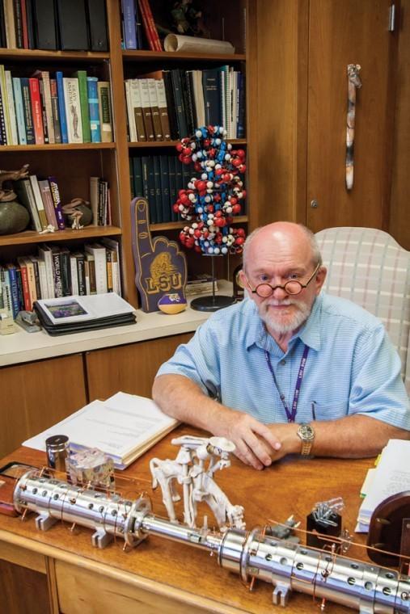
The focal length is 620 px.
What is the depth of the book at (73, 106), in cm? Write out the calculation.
Endpoints: (70, 77), (76, 143)
Actual size ≈ 28.1 cm
Size in the image = √((76 − 70)² + (143 − 77)²) = 66 px
Distance = focal length × actual size / size in the image = 620 × 28.1 / 66 = 264.0 cm
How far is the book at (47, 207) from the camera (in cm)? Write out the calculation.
Endpoints: (43, 179), (55, 229)
Actual size ≈ 22.7 cm
Size in the image = √((55 − 43)² + (229 − 179)²) = 51 px
Distance = focal length × actual size / size in the image = 620 × 22.7 / 51 = 276.0 cm
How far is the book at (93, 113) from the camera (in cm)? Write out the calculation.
Endpoints: (92, 77), (96, 142)
Actual size ≈ 28.3 cm
Size in the image = √((96 − 92)² + (142 − 77)²) = 65 px
Distance = focal length × actual size / size in the image = 620 × 28.3 / 65 = 269.9 cm
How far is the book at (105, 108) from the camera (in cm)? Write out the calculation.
Endpoints: (103, 81), (107, 142)
Actual size ≈ 26.4 cm
Size in the image = √((107 − 103)² + (142 − 81)²) = 61 px
Distance = focal length × actual size / size in the image = 620 × 26.4 / 61 = 268.3 cm
